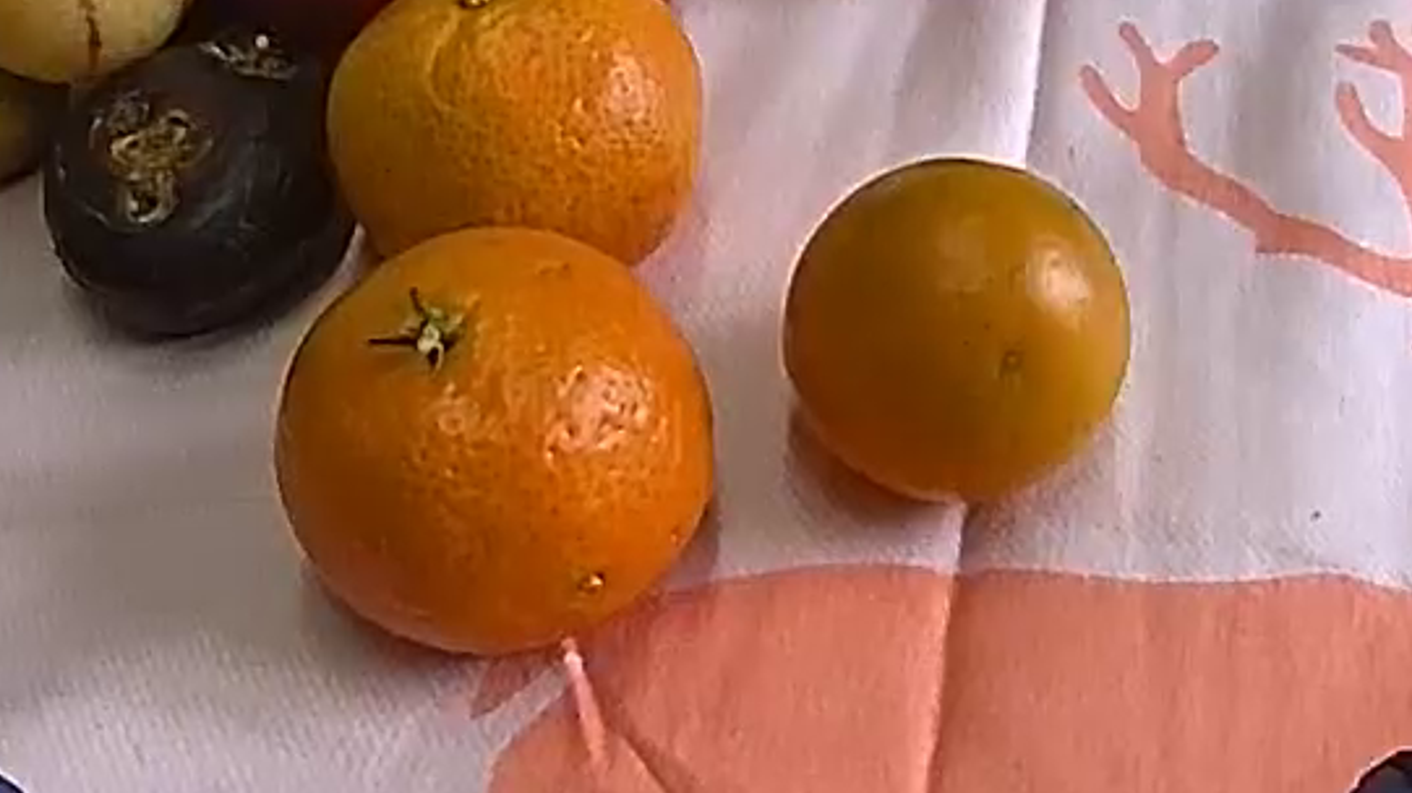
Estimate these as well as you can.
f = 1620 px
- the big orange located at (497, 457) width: 4 cm
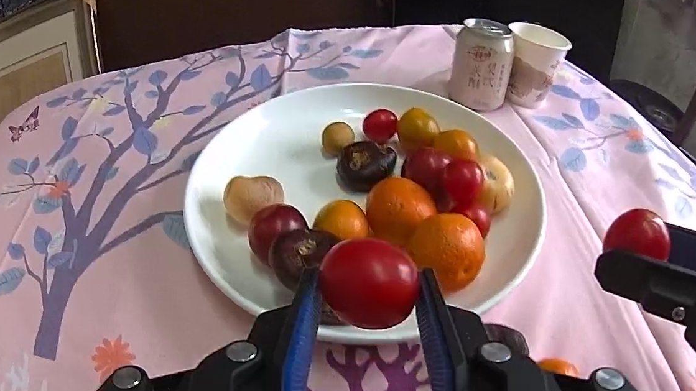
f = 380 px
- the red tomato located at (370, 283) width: 3 cm
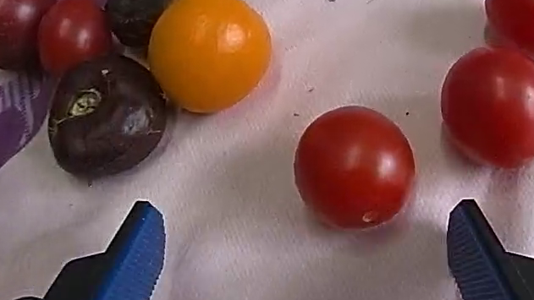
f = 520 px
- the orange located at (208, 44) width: 3 cm
